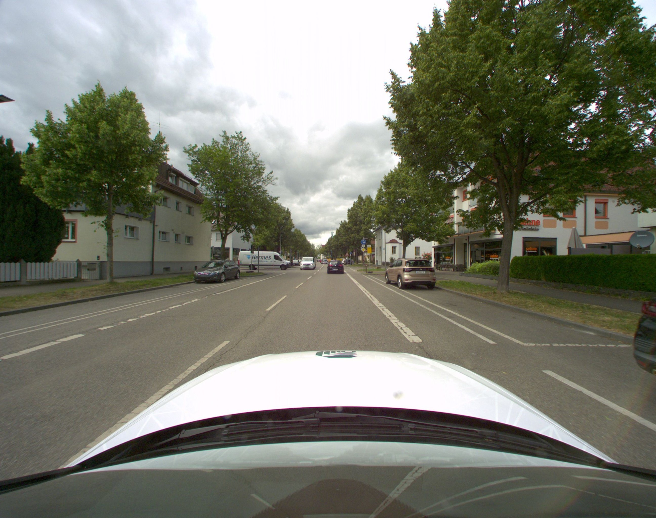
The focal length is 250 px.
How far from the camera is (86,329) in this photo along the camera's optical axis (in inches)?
213

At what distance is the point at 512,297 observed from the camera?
8.63 metres

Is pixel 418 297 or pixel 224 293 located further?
pixel 224 293

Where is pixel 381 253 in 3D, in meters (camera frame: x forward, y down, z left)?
(51.78, -0.93, -10.22)

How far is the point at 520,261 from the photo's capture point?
13410mm

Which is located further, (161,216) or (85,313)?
(161,216)

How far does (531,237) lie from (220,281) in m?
24.0

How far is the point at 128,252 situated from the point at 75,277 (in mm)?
3352

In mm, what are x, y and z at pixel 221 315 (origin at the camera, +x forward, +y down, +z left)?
(6678, 1544, 3021)

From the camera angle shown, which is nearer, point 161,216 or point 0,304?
point 0,304

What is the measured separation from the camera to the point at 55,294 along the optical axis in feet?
29.5

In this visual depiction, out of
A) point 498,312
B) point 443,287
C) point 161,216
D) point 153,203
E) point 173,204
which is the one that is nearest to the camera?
point 498,312

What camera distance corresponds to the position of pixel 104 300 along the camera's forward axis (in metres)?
9.24

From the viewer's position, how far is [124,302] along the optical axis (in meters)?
8.85

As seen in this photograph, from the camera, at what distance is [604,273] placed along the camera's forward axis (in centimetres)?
925

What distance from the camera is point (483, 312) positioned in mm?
6838

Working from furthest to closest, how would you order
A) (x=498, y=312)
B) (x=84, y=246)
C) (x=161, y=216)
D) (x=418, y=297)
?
1. (x=161, y=216)
2. (x=84, y=246)
3. (x=418, y=297)
4. (x=498, y=312)

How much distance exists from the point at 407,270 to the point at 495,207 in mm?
4840

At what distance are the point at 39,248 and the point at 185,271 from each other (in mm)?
11573

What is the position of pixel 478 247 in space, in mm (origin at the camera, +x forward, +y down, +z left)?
(25125, -998, -14920)

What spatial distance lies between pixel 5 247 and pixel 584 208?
36.4m

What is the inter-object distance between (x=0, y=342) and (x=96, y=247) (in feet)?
44.6

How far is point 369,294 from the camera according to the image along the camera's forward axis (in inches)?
414
